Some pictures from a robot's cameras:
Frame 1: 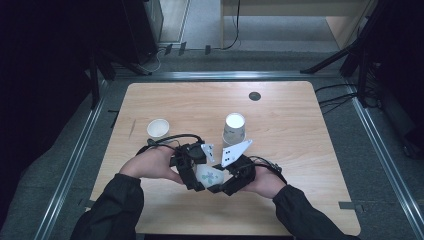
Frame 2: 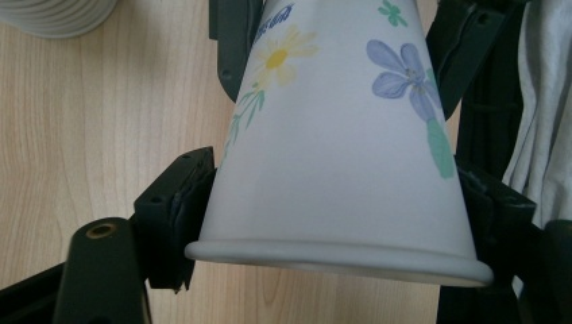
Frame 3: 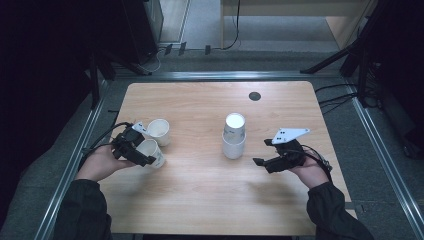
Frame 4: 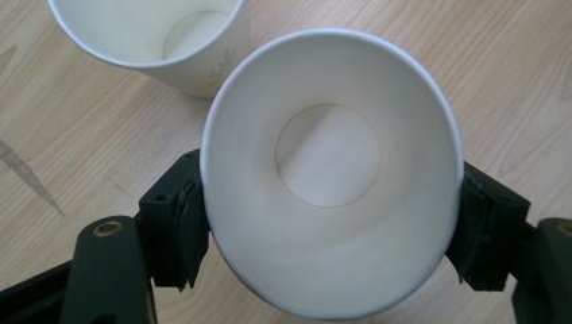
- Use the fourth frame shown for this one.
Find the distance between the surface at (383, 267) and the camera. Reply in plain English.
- The camera is 86 mm from the surface at (383, 267).
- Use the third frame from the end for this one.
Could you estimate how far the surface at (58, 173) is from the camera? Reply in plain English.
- The depth is 170 mm.
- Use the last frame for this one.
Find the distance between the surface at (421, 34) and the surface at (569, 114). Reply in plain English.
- 99 mm
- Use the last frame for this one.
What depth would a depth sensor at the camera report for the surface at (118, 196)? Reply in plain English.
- Around 176 mm.
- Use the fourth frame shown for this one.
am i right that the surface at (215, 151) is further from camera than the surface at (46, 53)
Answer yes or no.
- No
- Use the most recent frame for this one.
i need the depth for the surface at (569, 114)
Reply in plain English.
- Somewhere near 173 mm.
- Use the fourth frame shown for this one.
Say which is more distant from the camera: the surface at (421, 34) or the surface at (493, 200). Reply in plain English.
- The surface at (421, 34) is farther.
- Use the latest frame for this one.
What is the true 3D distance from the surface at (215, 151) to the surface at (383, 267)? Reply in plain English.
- About 61 mm apart.
